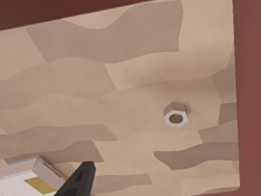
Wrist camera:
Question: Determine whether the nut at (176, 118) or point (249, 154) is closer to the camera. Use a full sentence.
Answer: Depth-wise, of the nut at (176, 118) and point (249, 154), the nearer is the nut at (176, 118).

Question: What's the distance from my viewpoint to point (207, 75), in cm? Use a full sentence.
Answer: Point (207, 75) sits 16.2 centimeters from the camera.

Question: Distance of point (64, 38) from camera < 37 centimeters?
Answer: Yes.

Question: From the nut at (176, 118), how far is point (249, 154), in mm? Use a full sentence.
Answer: Going straight from the nut at (176, 118) to point (249, 154) covers 1387 millimeters.

